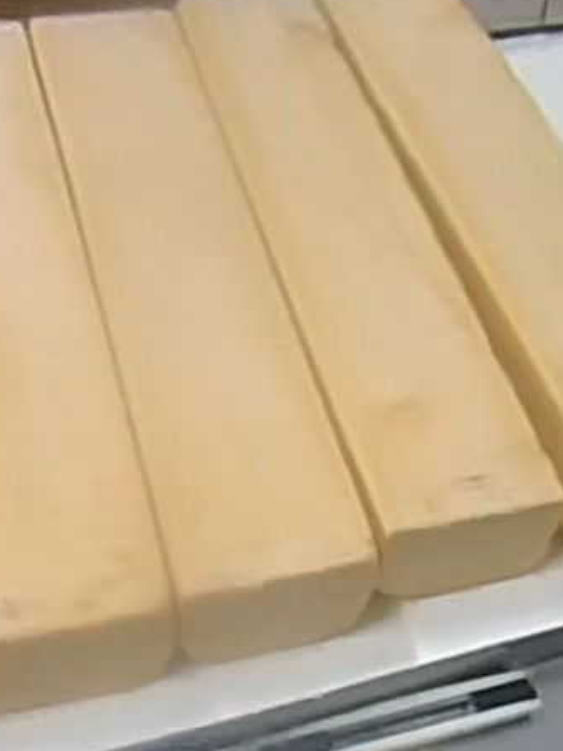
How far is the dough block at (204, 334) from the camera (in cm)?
53.9
